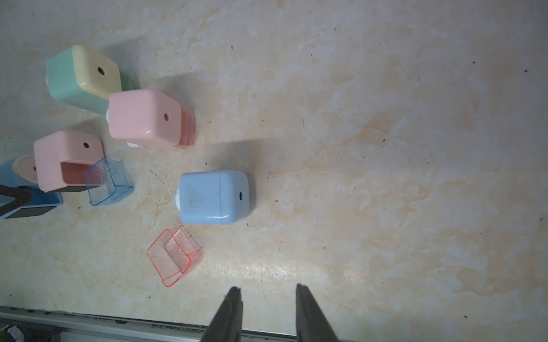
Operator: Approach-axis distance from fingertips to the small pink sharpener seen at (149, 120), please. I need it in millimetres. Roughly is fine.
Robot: 157
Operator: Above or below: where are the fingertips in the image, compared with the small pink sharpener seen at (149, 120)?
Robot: below
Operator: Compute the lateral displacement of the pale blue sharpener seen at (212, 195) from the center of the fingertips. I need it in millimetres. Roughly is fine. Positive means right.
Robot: -61
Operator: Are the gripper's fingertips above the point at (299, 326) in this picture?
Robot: yes
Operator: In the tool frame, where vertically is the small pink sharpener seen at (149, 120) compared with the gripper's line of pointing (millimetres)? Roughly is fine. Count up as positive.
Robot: 50
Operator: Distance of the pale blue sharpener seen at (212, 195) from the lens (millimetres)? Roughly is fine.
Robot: 197
